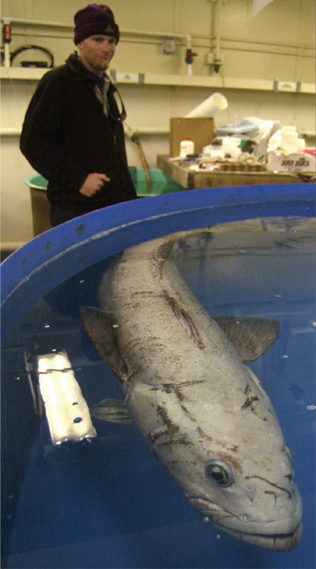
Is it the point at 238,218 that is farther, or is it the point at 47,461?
the point at 238,218

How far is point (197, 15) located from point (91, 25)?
2.78 metres

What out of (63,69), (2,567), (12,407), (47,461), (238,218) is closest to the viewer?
(2,567)

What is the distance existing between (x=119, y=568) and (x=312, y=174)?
2.40 meters

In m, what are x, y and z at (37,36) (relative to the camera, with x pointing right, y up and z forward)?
(-1.01, 2.08, 3.65)

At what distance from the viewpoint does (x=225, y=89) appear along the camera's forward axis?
14.0 ft

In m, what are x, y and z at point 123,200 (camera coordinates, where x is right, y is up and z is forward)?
(-0.16, 0.39, 2.03)

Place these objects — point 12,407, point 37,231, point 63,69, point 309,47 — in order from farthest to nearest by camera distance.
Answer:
point 309,47
point 37,231
point 63,69
point 12,407

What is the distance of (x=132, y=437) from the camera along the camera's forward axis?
0.81m

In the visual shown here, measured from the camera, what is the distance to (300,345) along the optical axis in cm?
107

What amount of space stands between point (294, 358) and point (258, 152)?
2119 millimetres

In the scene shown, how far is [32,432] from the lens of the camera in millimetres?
791

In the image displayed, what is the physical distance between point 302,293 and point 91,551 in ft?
3.11

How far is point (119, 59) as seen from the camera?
3973mm

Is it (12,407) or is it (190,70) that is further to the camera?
(190,70)

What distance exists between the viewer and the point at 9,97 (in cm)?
371

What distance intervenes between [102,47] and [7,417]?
1.52 metres

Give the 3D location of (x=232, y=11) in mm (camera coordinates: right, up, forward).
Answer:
(700, 2563, 4082)

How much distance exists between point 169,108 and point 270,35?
1359 mm

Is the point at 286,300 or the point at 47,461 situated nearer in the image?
the point at 47,461

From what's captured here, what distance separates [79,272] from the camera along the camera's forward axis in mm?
1428

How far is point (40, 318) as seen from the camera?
3.83 ft

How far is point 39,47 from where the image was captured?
355cm
